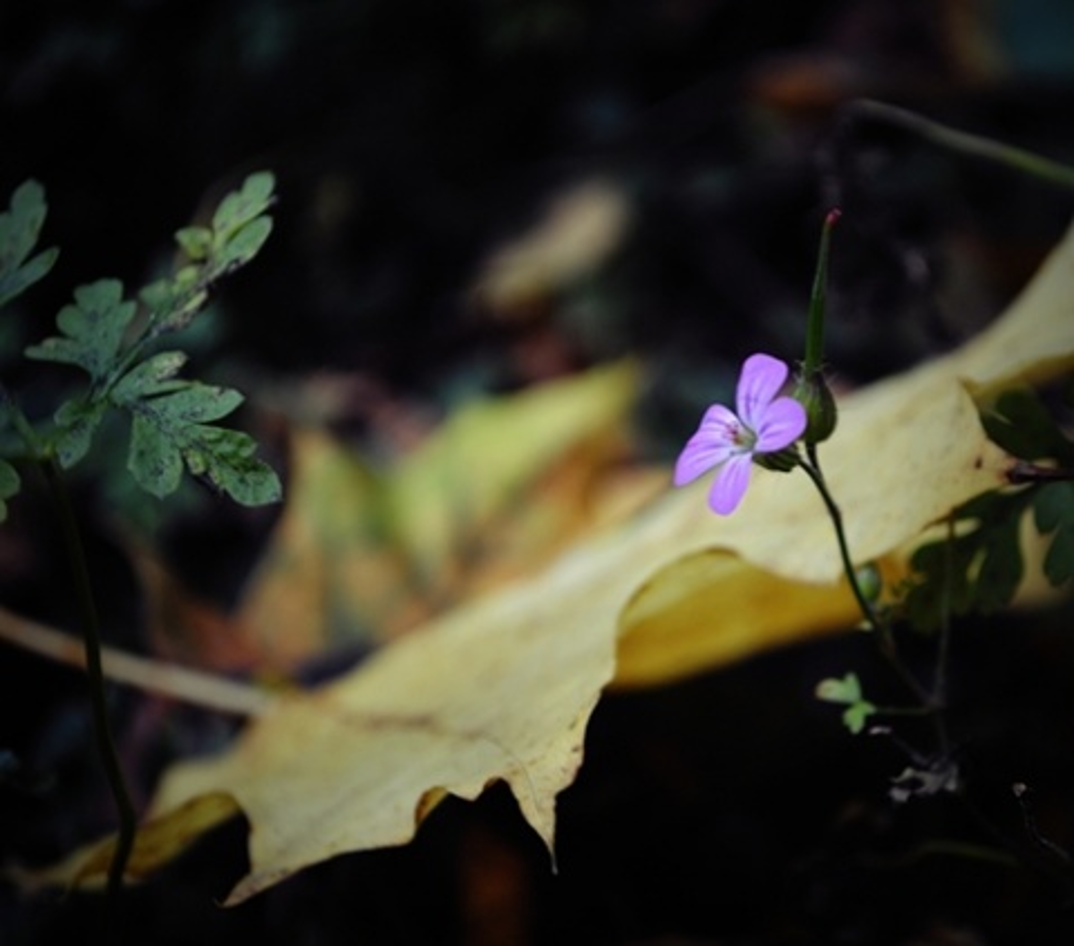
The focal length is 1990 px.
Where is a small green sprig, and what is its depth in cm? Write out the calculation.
Position in the image: (155, 372)
Edge pixels: (135, 479), (251, 175)
Span in pixels = sqrt((251 - 135)^2 + (479 - 175)^2) = 325 px
True span ≈ 3.1 cm
Depth = focal length * true span / span in pixels = 1990 * 3.1 / 325 = 19.0 cm
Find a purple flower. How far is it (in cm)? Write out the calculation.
Position in the image: (741, 432)
Edge pixels: (710, 506), (786, 367)
Span in pixels = sqrt((786 - 710)^2 + (506 - 367)^2) = 158 px
True span ≈ 1.4 cm
Depth = focal length * true span / span in pixels = 1990 * 1.4 / 158 = 17.6 cm
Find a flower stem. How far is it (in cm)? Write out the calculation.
Position in the image: (95, 680)
Edge pixels: (54, 457), (112, 922)
Span in pixels = sqrt((112 - 54)^2 + (922 - 457)^2) = 469 px
True span ≈ 4.5 cm
Depth = focal length * true span / span in pixels = 1990 * 4.5 / 469 = 19.1 cm
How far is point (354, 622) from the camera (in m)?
0.283
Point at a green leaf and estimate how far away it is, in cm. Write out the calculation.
Position in the image: (198, 446)
Edge pixels: (126, 405), (280, 488)
Span in pixels = sqrt((280 - 126)^2 + (488 - 405)^2) = 175 px
True span ≈ 1.6 cm
Depth = focal length * true span / span in pixels = 1990 * 1.6 / 175 = 18.2 cm
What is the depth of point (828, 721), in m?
0.251
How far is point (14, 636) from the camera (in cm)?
26.9
